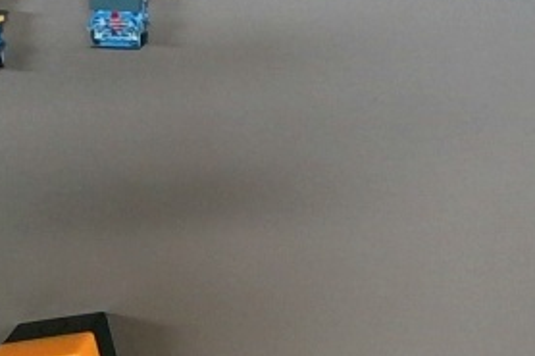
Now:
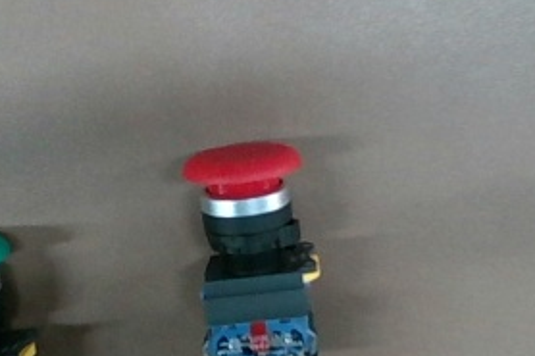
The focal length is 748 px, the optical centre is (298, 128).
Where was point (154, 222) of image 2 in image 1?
out of view
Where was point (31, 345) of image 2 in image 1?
[2, 15]
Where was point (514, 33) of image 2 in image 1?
out of view
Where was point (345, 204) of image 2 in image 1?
out of view
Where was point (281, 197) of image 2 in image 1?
out of view
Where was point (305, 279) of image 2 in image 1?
out of view
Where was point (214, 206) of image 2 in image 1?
out of view
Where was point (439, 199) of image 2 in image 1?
out of view
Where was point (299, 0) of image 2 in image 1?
out of view
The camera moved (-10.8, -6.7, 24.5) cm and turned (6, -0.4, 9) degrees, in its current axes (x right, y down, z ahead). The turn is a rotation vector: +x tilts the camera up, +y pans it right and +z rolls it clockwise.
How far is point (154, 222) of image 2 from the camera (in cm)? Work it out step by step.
Match in image 1: out of view, so can't triangulate
Depth by eye ~ 26.5 cm
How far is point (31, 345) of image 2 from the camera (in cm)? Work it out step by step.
Match in image 1: (2, 15)
Lens distortion: small
Corrected for the turn = (2, 15) rotated by (-6, 0.4, -9) degrees = (2, 141)
Shift in y = 141 - 345 = -204 px
Pixels from centre = 141 - 128 = 13 px
Depth = (focal length * move down - pixels from centre * move ahead) / shift = (748 * (-6.7) - 13 * 24.5) / (-204) = (-5011.6 - 318.5) / (-204) = -5330.1 / (-204) = 26.1 cm
